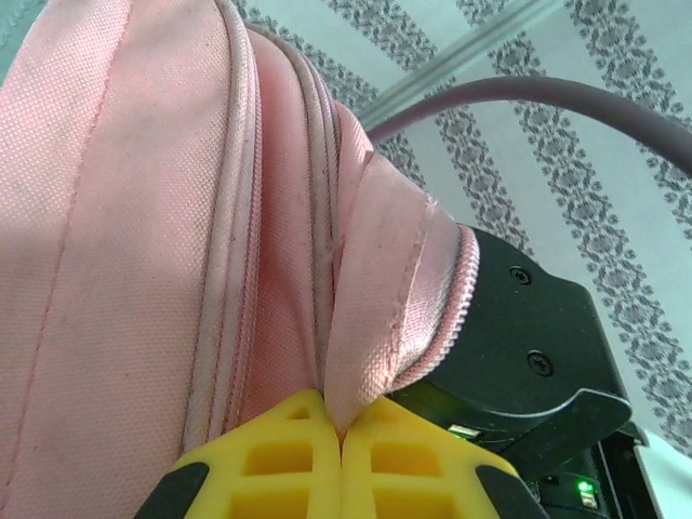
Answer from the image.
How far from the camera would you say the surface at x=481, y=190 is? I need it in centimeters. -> 78.4 cm
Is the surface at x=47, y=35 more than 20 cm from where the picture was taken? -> No
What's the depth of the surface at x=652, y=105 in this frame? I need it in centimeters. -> 63.6 cm
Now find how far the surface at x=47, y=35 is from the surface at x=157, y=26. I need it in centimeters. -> 2.8 cm
